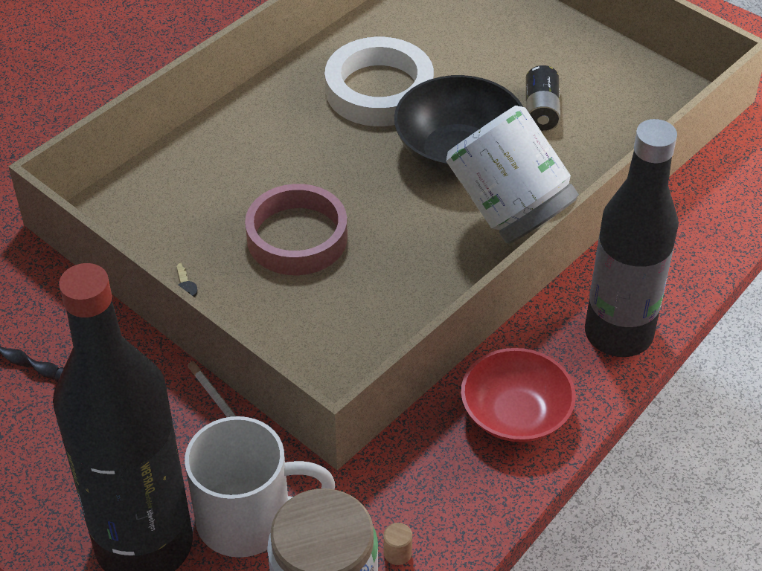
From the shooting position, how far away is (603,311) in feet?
3.999

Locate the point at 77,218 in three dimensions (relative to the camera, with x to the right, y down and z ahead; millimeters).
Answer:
(-260, -58, 1254)

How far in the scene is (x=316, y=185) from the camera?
138.2 cm

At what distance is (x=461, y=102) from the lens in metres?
1.431

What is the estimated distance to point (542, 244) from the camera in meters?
1.248

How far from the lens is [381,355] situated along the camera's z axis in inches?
49.09

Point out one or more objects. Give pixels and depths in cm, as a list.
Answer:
- bottle (635,248): 114.9 cm
- jar (512,174): 124.5 cm

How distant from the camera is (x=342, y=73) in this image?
1.468 metres

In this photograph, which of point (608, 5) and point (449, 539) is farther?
point (608, 5)

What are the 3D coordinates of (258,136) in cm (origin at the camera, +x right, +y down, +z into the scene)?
(-11.9, -14.5, 142.7)

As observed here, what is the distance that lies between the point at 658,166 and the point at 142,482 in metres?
0.445

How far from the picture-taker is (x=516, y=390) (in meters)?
1.221

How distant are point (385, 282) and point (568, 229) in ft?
0.550

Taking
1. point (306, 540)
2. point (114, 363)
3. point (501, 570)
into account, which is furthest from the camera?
point (501, 570)

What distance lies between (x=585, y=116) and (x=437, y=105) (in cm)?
14.7

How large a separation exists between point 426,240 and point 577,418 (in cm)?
23.1

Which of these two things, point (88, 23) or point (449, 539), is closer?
point (449, 539)

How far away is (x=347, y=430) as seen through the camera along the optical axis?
1.150 m
